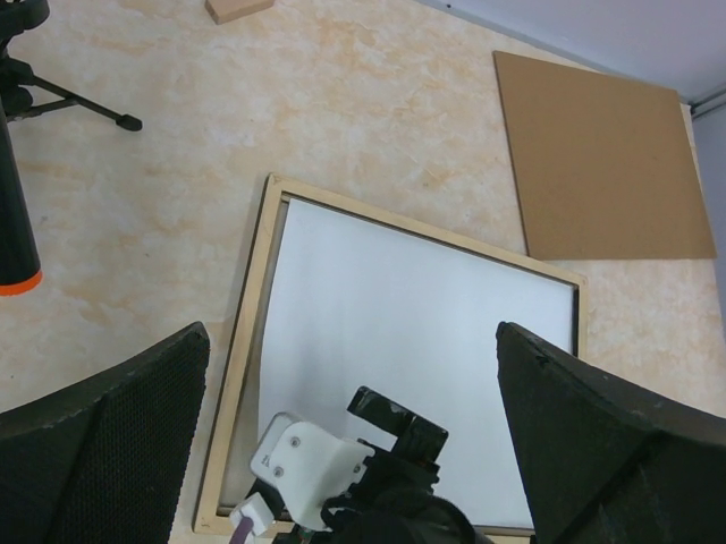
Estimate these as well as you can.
Estimate how far from the lens the spot at pixel (x=145, y=363) is.
a. 2.5 inches
b. 4.2 inches
Answer:
b
Estimate how far from the lens the spot at pixel (x=537, y=292) is.
a. 17.2 inches
b. 24.8 inches
c. 51.6 inches
d. 35.7 inches
Answer:
b
Estimate how far from the lens the spot at pixel (x=478, y=370) is.
a. 87.8 inches
b. 11.4 inches
c. 44.5 inches
d. 22.5 inches
Answer:
d
Estimate how far from the lens the spot at pixel (x=377, y=147) is.
a. 22.7 inches
b. 13.0 inches
Answer:
a
